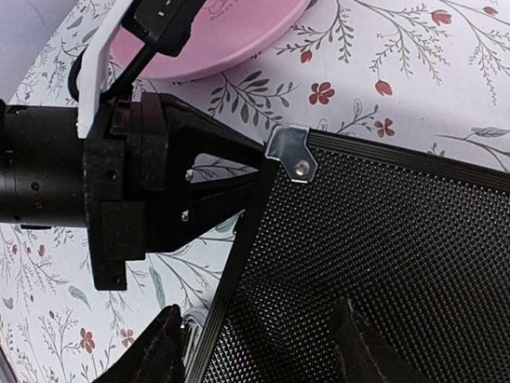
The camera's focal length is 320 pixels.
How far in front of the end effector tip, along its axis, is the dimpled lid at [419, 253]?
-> 0.6 centimeters.
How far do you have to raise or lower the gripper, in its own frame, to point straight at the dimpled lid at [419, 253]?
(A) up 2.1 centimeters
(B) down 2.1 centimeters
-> A
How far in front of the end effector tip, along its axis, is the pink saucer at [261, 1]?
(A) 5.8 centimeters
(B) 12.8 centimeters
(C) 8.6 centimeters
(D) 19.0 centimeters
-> D
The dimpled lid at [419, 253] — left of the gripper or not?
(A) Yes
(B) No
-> B
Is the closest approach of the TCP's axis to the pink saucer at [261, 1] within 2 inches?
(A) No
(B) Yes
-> A
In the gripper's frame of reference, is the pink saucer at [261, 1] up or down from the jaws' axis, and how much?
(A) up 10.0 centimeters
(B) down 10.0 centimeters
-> A
